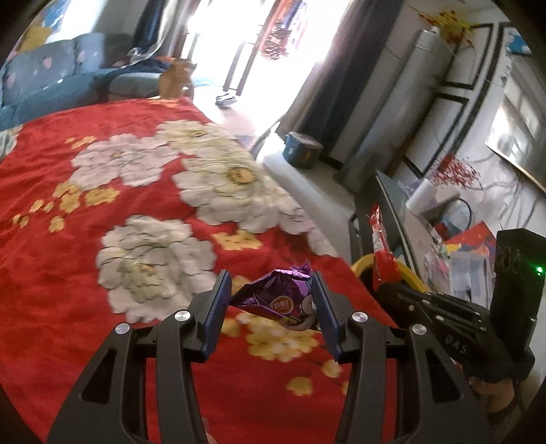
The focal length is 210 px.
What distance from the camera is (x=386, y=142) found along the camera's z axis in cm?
150.0

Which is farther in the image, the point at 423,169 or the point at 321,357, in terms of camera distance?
the point at 423,169

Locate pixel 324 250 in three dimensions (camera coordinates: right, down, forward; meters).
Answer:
(0.061, 0.030, 0.236)

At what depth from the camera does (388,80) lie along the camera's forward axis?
135.0cm

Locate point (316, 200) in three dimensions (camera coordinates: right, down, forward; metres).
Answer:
(0.326, -0.170, 1.506)

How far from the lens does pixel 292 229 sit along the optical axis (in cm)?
24.2

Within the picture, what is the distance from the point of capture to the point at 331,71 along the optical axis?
1441 mm

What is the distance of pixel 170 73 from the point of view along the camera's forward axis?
0.652 metres

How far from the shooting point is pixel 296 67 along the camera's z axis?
83.20 inches

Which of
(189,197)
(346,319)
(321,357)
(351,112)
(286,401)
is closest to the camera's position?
(346,319)

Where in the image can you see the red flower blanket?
(68, 273)

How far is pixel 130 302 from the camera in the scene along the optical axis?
0.122 meters

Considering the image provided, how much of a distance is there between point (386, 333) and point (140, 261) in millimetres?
177

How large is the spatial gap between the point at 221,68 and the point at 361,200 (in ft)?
6.893

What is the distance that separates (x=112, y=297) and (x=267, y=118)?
1.292 meters

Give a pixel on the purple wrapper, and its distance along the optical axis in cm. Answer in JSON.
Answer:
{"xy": [278, 301], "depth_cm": 11.1}

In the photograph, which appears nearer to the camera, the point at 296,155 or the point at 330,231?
the point at 330,231

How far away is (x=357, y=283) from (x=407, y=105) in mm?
1776

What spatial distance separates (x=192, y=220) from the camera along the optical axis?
0.200 meters
